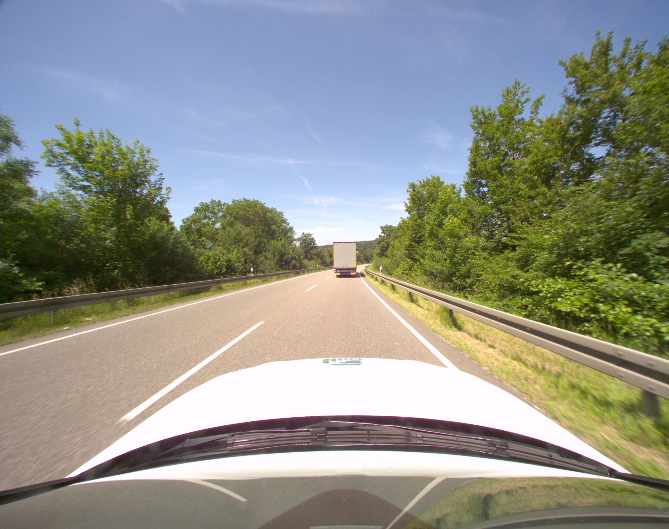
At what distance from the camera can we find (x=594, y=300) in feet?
15.5

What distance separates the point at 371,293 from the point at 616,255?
9.10 metres

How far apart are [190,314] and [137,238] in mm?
9578

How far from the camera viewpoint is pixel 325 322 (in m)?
6.62

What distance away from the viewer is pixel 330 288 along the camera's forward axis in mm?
16343

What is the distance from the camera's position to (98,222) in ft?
39.5

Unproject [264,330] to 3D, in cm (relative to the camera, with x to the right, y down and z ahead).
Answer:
(-174, 156, 586)

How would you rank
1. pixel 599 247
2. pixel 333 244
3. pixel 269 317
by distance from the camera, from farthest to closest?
1. pixel 333 244
2. pixel 269 317
3. pixel 599 247

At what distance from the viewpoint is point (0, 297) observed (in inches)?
309

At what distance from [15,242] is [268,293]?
9287 mm

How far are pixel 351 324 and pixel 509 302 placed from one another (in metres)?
5.28

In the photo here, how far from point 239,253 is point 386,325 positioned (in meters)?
26.5

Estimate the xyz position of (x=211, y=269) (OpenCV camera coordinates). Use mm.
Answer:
(-9904, 469, 19457)

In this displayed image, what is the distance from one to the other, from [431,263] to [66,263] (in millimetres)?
15585

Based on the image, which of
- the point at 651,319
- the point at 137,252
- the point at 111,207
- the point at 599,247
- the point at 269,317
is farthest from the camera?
the point at 137,252

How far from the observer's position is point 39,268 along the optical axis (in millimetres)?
9476

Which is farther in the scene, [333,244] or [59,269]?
[333,244]

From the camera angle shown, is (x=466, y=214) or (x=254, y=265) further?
(x=254, y=265)

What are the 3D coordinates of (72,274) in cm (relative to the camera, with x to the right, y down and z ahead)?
(-1128, 49, 1058)

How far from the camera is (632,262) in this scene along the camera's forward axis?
520cm

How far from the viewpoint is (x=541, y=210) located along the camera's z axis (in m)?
8.33

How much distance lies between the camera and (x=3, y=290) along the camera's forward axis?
735 centimetres

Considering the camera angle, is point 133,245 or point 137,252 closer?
point 133,245
